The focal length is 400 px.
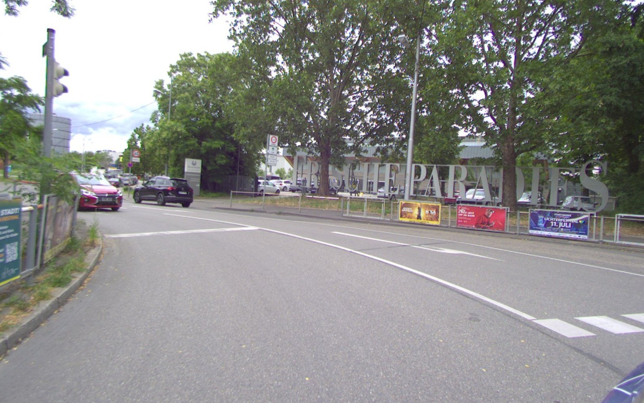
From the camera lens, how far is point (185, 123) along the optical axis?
33.7 m

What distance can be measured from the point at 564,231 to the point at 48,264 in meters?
15.6

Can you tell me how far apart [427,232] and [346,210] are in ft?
28.0

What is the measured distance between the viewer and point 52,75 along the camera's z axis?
621cm

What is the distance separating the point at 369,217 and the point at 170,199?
10.9m

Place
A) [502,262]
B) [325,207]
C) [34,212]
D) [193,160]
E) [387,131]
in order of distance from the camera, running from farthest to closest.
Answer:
[193,160]
[387,131]
[325,207]
[502,262]
[34,212]

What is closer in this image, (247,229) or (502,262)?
(502,262)

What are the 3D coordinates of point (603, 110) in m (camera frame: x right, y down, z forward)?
(9.95, -3.10, 14.51)

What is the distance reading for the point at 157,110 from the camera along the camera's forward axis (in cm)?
3741

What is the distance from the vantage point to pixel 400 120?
28603mm

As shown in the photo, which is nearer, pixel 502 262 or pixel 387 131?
pixel 502 262

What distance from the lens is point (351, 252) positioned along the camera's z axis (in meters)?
8.40

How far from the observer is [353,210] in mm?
21929

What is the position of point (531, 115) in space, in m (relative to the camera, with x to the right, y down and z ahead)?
(8.96, -3.53, 17.39)

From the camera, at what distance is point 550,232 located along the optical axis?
591 inches

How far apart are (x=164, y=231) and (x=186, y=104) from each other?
2546cm

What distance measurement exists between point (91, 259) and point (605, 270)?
9.19 m

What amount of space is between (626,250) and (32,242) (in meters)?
14.8

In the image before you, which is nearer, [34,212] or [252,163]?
[34,212]

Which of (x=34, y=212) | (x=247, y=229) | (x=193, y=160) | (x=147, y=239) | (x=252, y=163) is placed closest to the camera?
(x=34, y=212)

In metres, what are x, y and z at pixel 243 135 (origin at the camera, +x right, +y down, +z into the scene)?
(-4.87, -3.92, 24.47)

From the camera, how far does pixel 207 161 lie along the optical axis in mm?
38040

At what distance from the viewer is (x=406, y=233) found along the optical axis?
485 inches
